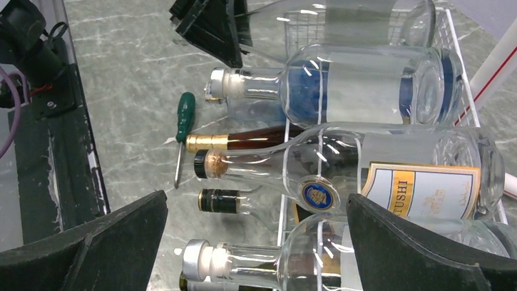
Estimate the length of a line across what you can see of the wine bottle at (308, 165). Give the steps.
Actual span ≈ 25.6 cm
Opposite edges: (195, 161), (503, 174)
Span in the image = √((503 - 195)² + (174 - 161)²) = 308 px
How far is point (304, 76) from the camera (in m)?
0.313
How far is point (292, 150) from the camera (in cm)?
27.3
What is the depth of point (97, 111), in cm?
53.1
